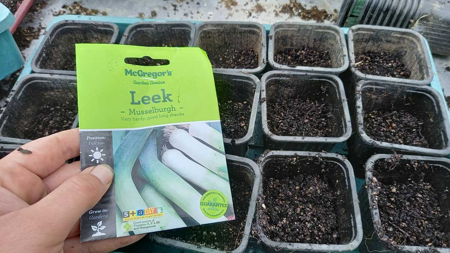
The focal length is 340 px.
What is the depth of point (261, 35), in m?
0.353
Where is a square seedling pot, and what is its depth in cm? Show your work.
Position in the image: (306, 99)
Opposite edges: (261, 96), (351, 126)
Span in the image = sqrt((351 - 261)^2 + (126 - 96)^2) = 95 px
True span ≈ 9.0 cm
Depth = focal length * true span / span in the image = 340 * 9.0 / 95 = 32.2 cm
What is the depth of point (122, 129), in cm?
24.9
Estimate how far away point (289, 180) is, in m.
0.300
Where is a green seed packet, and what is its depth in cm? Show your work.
Position in the image: (151, 138)
Opposite edges: (131, 45), (170, 228)
Span in the image = sqrt((170 - 131)^2 + (228 - 45)^2) = 187 px
True span ≈ 13.7 cm
Depth = focal length * true span / span in the image = 340 * 13.7 / 187 = 24.9 cm
